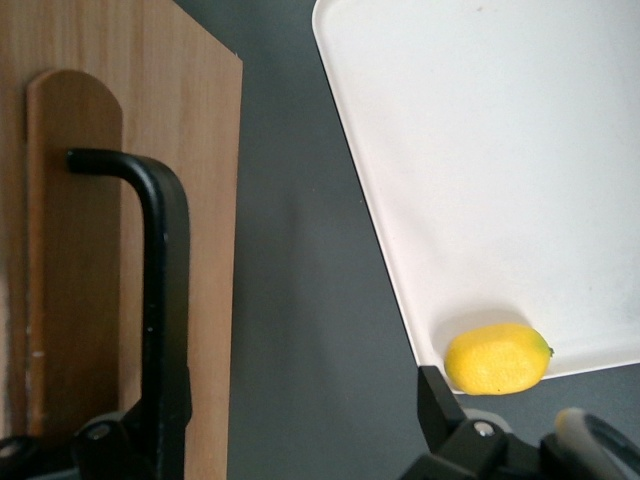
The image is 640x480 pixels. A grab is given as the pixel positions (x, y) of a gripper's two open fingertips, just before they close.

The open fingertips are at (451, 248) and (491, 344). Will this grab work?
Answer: No

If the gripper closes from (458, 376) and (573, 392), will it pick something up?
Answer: No

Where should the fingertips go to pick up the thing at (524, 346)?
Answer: [[451, 380], [545, 328]]

